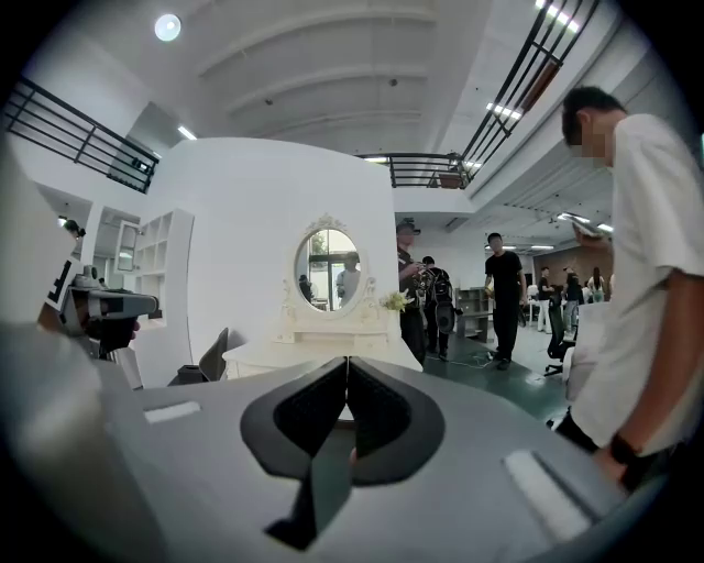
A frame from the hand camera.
Where in the image do you see any table, and how far from the camera (in feet)?
=> (x=319, y=352), 2.9 feet
What's the distance to the spot at pixel (x=404, y=198) from the camera position, in feet? Digits only.
=> 9.5
Which is further into the scene, the spot at pixel (x=497, y=196) or the spot at pixel (x=382, y=245)?
=> spot at pixel (x=497, y=196)
